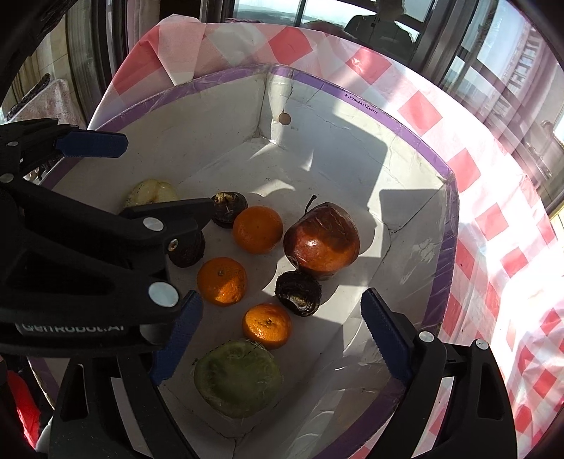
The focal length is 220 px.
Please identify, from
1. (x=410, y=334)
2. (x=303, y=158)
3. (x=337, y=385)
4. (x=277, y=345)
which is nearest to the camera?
(x=410, y=334)

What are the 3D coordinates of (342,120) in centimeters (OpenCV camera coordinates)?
(6.6, -12.8, 21.3)

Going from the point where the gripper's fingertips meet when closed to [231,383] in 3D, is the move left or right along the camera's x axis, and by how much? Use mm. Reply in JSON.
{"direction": "left", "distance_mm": 36}

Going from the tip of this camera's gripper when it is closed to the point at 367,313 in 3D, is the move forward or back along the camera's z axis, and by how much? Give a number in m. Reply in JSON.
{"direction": "back", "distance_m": 0.031}

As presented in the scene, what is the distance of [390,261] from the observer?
0.206 meters

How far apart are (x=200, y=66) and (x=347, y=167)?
202 millimetres

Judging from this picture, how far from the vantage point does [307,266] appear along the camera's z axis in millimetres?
172

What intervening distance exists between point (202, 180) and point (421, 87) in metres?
0.341

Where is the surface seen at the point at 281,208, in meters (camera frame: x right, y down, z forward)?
(-0.003, -0.030, 0.241)

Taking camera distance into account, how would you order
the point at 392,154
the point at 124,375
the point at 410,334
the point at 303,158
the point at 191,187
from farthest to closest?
the point at 303,158 → the point at 191,187 → the point at 392,154 → the point at 410,334 → the point at 124,375

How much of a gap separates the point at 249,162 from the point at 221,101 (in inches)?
3.50

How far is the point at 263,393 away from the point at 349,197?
0.766 ft

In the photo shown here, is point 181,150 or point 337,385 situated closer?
point 337,385

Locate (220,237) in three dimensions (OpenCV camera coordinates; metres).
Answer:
(-0.063, 0.002, 0.212)

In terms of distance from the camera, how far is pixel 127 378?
4.0cm

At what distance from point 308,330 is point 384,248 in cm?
13.2

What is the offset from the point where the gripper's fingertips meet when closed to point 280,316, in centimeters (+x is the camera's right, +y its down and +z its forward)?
(-0.4, 2.4, 2.4)

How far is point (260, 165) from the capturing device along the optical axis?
268 millimetres

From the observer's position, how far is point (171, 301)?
42 millimetres

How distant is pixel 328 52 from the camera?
0.789ft

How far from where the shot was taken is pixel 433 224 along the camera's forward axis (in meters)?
0.152

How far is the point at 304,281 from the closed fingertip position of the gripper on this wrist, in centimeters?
4.7

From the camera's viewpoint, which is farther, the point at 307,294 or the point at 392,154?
the point at 392,154

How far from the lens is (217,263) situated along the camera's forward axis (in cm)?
16.6

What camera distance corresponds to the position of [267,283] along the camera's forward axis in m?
0.197

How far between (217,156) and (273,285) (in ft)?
0.587
